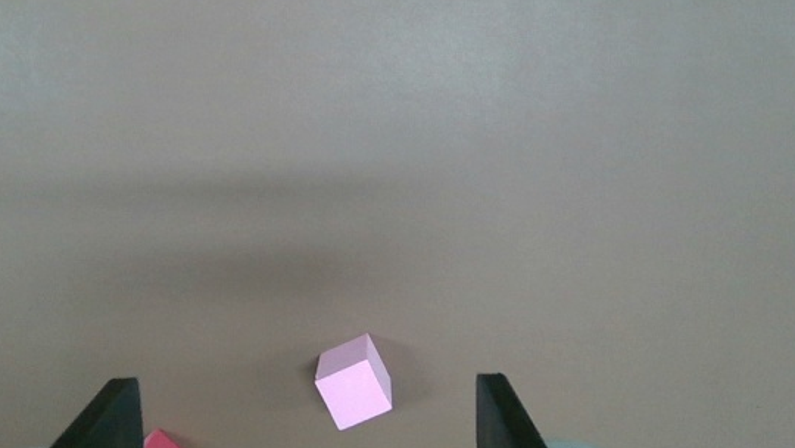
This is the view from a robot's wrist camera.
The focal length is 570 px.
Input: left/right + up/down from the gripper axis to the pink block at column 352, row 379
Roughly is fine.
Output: Move the gripper 2 cm to the right and 19 cm down.
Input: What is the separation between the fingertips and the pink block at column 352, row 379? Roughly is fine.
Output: About 44 cm from the pink block at column 352, row 379.
